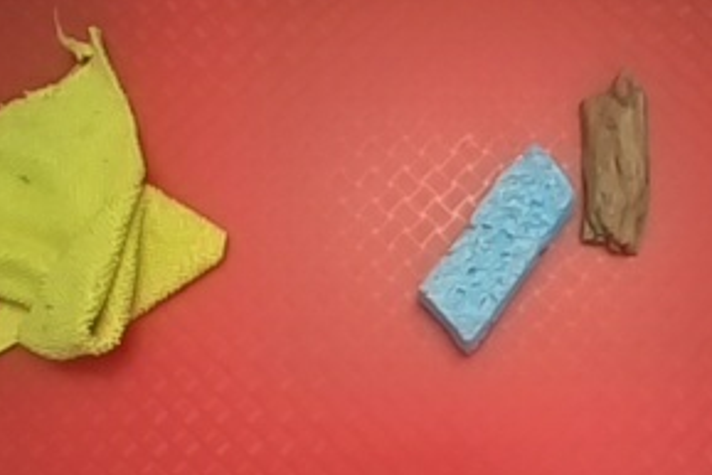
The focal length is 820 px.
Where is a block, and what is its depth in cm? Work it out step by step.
Location: (528, 207)
Endpoints: (443, 324), (556, 166)
Size in the image = √((556 − 443)² + (324 − 166)²) = 194 px
Real size ≈ 6.7 cm
Distance from the camera = focal length × real size / size in the image = 820 × 6.7 / 194 = 28.3 cm
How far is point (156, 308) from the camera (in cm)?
29.5
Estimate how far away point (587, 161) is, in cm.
30.0
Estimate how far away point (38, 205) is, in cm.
28.8
